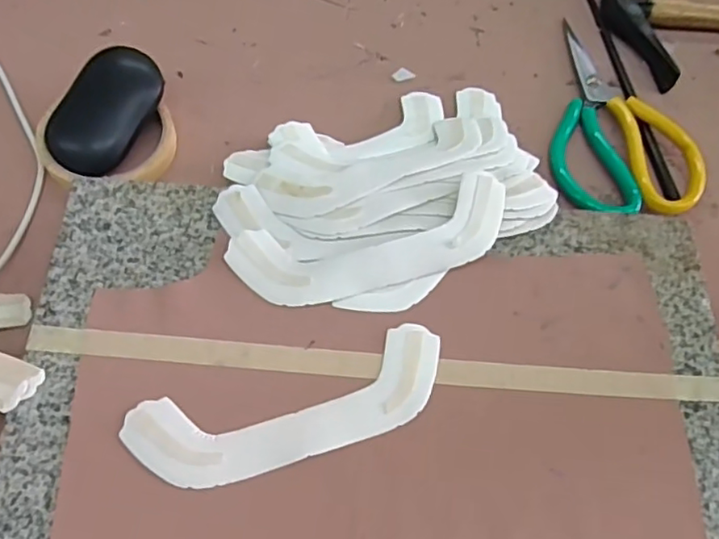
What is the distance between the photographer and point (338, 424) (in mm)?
318

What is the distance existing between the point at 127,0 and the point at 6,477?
36.5 centimetres

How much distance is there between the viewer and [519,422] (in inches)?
12.97

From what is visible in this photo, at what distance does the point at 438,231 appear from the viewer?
35.6 centimetres

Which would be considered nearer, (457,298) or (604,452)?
(604,452)

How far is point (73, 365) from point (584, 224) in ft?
1.038

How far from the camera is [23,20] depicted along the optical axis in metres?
0.457

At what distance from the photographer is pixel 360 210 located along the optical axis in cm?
35.9

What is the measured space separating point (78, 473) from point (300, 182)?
19.9 centimetres

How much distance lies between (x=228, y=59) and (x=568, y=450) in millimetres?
358

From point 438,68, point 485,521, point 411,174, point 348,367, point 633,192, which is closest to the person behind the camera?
point 485,521

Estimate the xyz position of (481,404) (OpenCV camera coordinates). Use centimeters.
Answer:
(6.7, 7.4, 33.4)

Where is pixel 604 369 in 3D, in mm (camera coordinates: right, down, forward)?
(139, 57, 348)

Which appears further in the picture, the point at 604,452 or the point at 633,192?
the point at 633,192

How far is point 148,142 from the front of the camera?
40.8 cm

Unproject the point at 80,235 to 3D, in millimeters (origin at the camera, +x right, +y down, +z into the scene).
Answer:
(-166, -20, 357)

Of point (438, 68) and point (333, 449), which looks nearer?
point (333, 449)

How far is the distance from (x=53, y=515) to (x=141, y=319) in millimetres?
106

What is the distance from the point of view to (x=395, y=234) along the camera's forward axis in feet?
1.163

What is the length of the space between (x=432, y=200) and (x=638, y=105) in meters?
0.199

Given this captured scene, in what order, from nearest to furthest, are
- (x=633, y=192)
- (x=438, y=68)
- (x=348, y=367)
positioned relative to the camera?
1. (x=348, y=367)
2. (x=633, y=192)
3. (x=438, y=68)

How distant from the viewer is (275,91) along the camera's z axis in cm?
45.5

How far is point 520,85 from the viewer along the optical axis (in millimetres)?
472
